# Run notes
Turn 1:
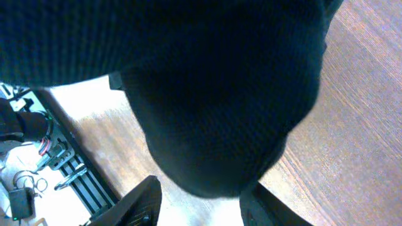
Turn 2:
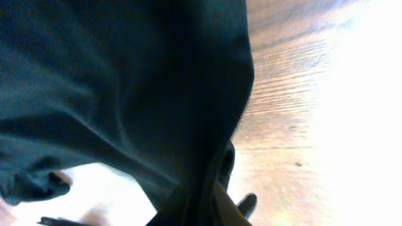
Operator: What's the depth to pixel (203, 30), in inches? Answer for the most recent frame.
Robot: Around 4.2in.
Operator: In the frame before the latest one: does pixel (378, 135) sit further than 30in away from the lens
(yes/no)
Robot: No.
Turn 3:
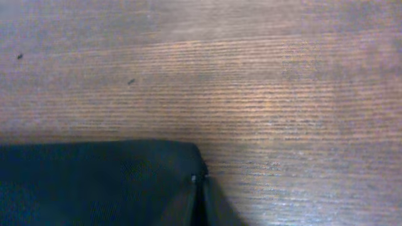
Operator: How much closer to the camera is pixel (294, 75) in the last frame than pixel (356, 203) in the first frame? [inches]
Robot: 10.6in.
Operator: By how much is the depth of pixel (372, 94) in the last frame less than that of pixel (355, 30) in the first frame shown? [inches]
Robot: 11.3in.
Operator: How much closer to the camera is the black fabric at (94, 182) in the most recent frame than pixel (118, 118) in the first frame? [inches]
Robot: 13.2in.
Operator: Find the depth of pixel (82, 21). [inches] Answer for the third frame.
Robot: Around 5.6in.
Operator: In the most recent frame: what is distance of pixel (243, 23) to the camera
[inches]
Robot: Around 5.2in.
